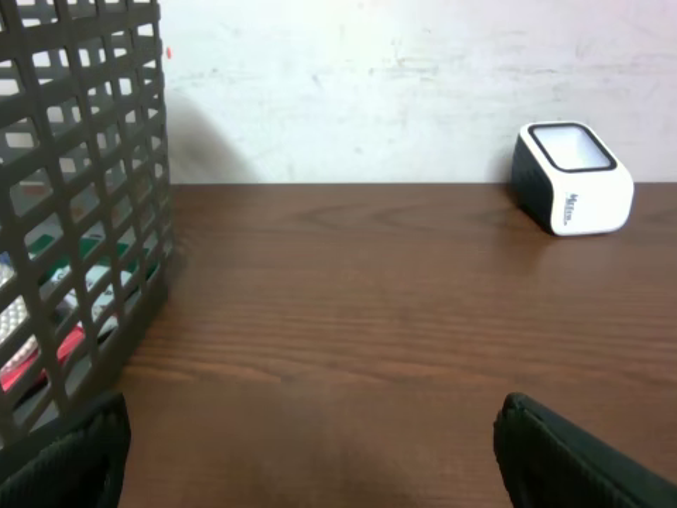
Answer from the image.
(1) How much distance separates the camera from point column 491, row 333? (in centimeters) Answer in a sentence.
Solution: That's 36.7 centimetres.
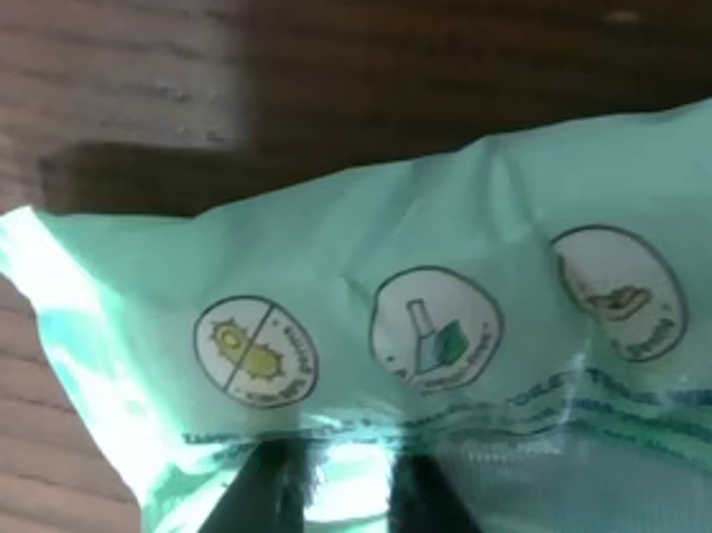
(2) How much distance separates the camera from point column 24, row 210? (in centimeters) Answer in a sentence.
Solution: That's 10.0 centimetres.
